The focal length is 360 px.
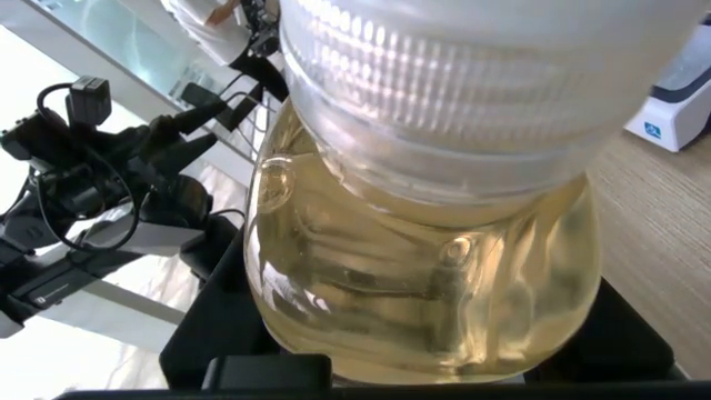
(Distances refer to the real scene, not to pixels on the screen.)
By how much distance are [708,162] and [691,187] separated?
31mm

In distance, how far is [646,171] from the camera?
388mm

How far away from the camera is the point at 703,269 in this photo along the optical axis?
1.003 feet

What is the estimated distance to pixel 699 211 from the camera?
33.3cm

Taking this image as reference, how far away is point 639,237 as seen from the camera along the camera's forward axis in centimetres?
35.4

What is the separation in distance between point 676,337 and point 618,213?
0.133 m

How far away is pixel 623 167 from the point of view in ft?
1.337

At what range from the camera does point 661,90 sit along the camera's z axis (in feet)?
1.183

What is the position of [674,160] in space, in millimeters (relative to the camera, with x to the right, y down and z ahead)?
(335, -40, 374)

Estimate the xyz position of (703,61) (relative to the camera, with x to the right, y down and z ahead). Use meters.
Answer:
(0.340, -0.133, 0.350)

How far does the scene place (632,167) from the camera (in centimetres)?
40.0

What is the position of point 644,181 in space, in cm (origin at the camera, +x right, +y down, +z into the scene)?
(31.1, -1.8, 38.2)

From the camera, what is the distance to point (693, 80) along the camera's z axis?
13.75 inches

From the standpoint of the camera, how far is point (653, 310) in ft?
1.021
